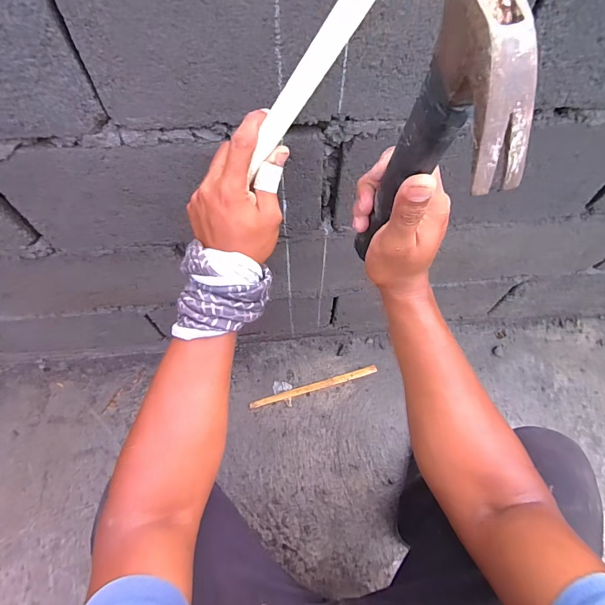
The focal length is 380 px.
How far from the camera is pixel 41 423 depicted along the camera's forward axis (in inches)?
36.16

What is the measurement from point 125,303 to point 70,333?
0.700 feet

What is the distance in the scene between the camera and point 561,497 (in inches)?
15.43

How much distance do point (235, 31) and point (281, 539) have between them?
909 mm

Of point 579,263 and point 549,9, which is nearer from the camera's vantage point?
point 549,9

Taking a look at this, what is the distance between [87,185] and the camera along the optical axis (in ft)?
1.53

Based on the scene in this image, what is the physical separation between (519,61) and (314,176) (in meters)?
0.34

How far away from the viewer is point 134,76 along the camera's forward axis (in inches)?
13.92

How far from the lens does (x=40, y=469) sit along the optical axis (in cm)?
87.7

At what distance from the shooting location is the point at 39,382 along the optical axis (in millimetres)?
966

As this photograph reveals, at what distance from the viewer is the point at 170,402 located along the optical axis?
0.35 m

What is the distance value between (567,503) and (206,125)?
1.811ft

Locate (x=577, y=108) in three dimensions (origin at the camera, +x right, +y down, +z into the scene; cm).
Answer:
(31.8, -22.4, 43.4)

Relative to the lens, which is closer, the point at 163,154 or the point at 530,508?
the point at 530,508

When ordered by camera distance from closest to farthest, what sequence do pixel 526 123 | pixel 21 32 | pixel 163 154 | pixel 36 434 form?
pixel 526 123, pixel 21 32, pixel 163 154, pixel 36 434

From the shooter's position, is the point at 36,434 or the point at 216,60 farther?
the point at 36,434

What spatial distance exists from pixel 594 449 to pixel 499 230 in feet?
2.29

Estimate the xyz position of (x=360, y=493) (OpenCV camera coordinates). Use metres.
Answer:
(0.134, 0.445, 0.876)

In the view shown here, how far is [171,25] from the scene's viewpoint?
0.32 meters

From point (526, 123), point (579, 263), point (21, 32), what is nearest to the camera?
point (526, 123)

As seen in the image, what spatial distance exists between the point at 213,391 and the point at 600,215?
0.69m

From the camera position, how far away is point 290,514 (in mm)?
850

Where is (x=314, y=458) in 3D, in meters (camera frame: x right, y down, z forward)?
(0.030, 0.374, 0.902)
